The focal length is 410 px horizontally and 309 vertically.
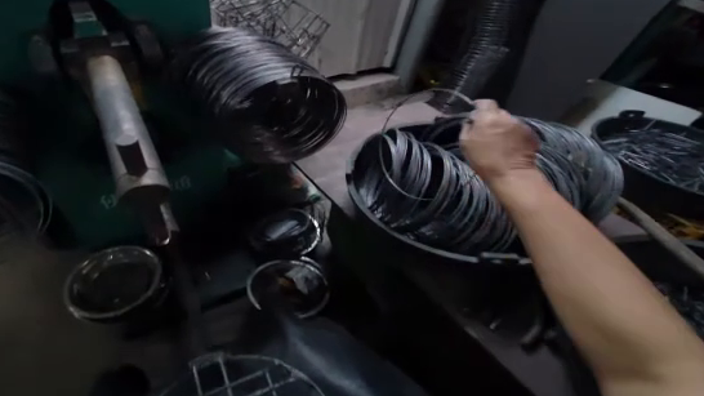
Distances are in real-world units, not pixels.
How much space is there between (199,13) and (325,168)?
441mm

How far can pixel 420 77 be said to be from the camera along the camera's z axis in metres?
1.919

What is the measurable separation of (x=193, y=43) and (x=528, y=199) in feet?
1.628

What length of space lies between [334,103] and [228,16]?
0.338 metres

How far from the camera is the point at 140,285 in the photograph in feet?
3.102

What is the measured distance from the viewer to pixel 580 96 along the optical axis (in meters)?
1.577

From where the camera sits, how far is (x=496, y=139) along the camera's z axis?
40.8 centimetres

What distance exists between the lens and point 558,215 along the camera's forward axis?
38.1 centimetres

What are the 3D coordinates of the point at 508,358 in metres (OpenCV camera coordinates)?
(0.193, 0.257, 0.642)

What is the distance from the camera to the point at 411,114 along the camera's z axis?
107.3cm

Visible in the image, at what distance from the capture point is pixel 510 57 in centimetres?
161.9

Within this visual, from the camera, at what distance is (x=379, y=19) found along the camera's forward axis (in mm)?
1450

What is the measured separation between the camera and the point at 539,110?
1.691 meters

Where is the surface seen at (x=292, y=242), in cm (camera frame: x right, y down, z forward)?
(-16.3, 15.2, 117.0)

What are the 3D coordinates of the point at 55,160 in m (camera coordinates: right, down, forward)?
(-0.551, -0.084, 0.705)
